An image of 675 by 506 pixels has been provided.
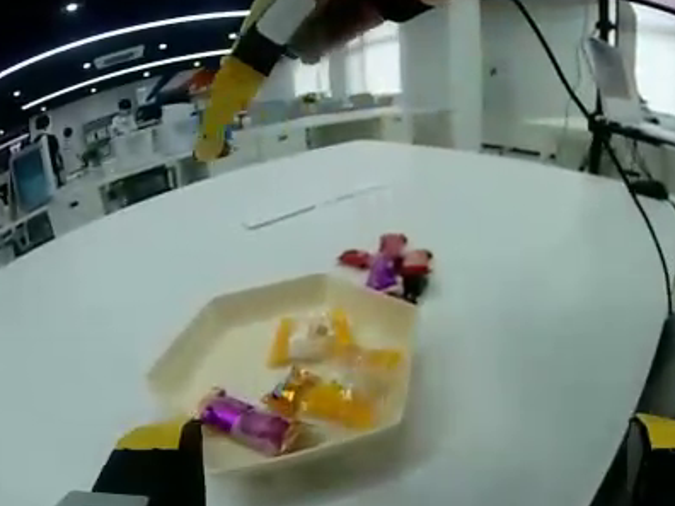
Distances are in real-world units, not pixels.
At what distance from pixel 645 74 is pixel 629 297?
4547mm

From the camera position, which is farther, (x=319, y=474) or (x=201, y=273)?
(x=201, y=273)

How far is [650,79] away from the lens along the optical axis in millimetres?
2637

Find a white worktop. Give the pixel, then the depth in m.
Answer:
(520, 377), 0.232 m

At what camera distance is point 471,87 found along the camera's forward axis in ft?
13.257

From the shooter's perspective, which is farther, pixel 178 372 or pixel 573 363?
pixel 178 372

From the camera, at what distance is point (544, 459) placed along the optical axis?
16.5 cm

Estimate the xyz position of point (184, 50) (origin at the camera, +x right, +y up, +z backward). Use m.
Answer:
(-2.957, 3.638, -5.408)

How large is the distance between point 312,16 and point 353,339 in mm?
238

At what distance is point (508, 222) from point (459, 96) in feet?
13.641

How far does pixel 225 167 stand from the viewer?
242.9 cm

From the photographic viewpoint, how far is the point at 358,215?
1.968 feet

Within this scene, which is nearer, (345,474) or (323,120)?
(345,474)

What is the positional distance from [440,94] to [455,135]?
563mm

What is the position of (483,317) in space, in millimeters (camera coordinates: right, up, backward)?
(132, -59, -306)

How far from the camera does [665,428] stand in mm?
62

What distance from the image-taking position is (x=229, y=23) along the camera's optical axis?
5.219 m

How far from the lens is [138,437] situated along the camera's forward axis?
8.3 cm
